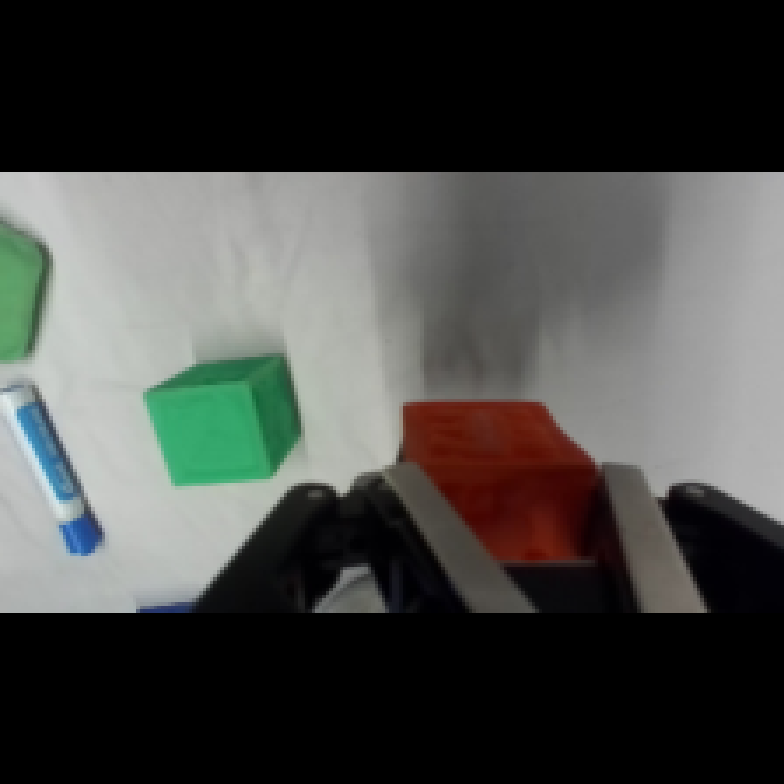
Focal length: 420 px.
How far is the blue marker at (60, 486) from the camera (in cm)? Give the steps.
Real span ≈ 12.1 cm
Edge pixels: (12, 385), (91, 552)
Span in pixels = √((91 − 12)² + (552 − 385)²) = 185 px
Distance from the camera = focal length × real span ÷ span in pixels = 420 × 12.1 ÷ 185 = 27.5 cm
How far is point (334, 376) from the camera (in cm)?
24.9
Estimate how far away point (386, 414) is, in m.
0.25
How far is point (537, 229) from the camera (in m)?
0.22
